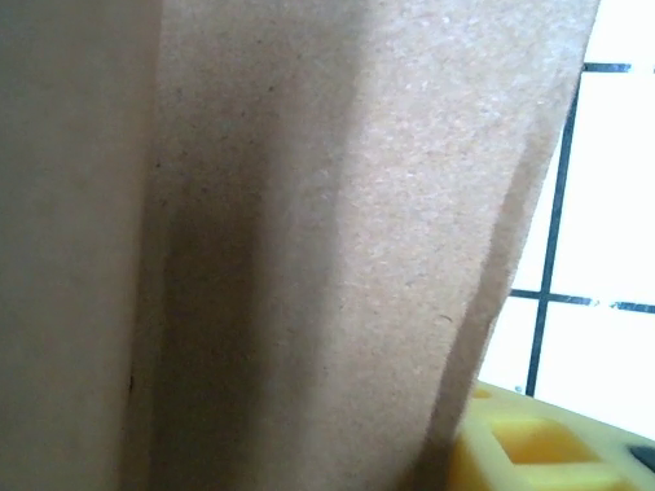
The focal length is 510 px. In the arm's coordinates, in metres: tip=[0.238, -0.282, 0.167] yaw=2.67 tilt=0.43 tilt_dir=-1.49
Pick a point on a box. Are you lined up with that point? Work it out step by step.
Box: at (339, 216)
Going straight down, the gripper lands at: (266, 392)
Gap right in the image ≈ 0.015 m
Gap up in the image ≈ 0.036 m
Image right, in the arm's axes = (cos(yaw), sin(yaw)) = (cos(2.67), sin(2.67)) = (-0.891, 0.454)
Image up, in the arm's axes = (-sin(yaw), cos(yaw)) = (-0.454, -0.891)
Move = gap right * image right + gap up * image up = 0.015 * (-0.891, 0.454) + 0.036 * (-0.454, -0.891) = (-0.030, -0.025) m
Goal = tip + move = (0.238, -0.282) + (-0.030, -0.025) = (0.208, -0.307) m
Distance to move = sqrt((-0.030)^2 + (-0.025)^2) = 0.039 m
Lined up (within 0.02 m)? 0.039 >= 0.02, so no
